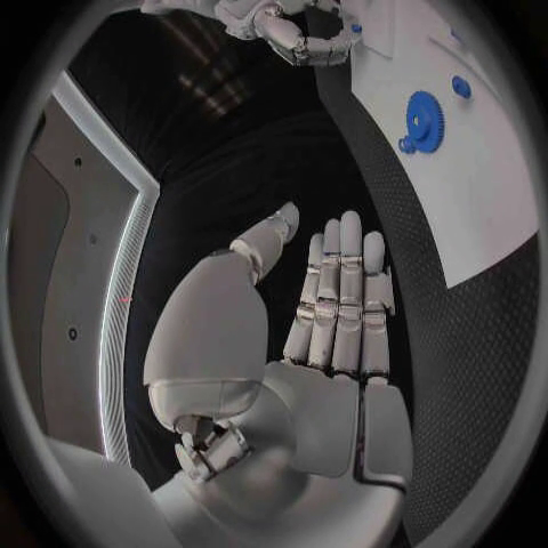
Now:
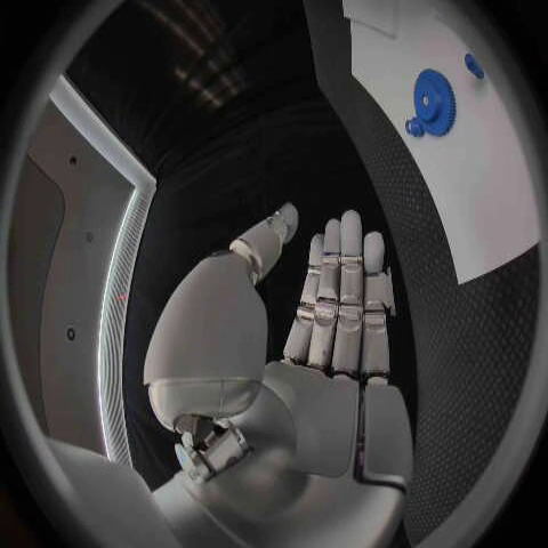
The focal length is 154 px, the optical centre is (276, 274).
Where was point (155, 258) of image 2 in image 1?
[158, 262]
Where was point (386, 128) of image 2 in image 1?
[381, 142]
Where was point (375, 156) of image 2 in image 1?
[371, 168]
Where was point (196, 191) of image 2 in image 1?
[200, 197]
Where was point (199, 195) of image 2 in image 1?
[202, 201]
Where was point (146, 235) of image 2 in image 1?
[149, 239]
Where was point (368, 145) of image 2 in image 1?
[365, 157]
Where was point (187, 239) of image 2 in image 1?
[191, 243]
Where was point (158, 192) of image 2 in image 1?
[161, 197]
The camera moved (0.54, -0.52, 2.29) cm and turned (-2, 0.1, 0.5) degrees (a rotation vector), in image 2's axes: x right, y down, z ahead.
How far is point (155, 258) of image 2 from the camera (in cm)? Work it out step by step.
In image 1: (158, 262)
Lens distortion: too large to triangulate
Estimated depth ≈ 101.4 cm
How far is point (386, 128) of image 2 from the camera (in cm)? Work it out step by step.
In image 1: (381, 142)
Lens distortion: too large to triangulate
Estimated depth ≈ 18.1 cm
